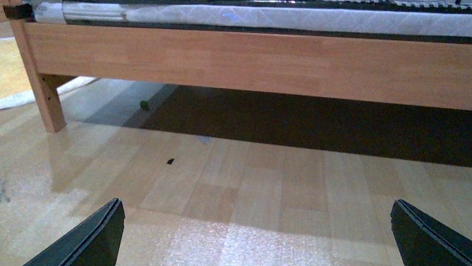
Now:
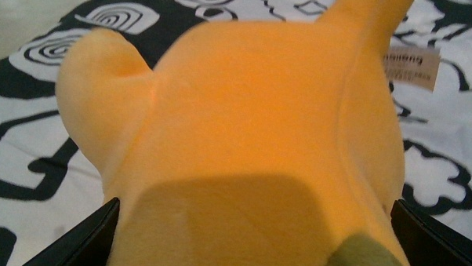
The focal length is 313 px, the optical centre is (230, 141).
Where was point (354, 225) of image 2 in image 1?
out of view
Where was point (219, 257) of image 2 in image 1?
out of view
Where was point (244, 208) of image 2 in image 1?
out of view
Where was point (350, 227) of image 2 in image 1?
out of view
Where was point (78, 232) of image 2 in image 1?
on the gripper
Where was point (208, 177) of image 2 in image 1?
out of view
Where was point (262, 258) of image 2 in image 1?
out of view
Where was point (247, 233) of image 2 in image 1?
out of view
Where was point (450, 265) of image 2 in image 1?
on the gripper
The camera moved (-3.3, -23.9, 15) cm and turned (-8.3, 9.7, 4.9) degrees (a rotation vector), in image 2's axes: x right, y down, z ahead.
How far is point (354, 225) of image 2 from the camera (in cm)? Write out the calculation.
In image 1: out of view, so can't triangulate
Depth by eye ≈ 7.5 cm
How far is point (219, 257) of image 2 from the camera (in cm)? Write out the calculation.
In image 1: out of view, so can't triangulate
Depth by eye ≈ 7.0 cm
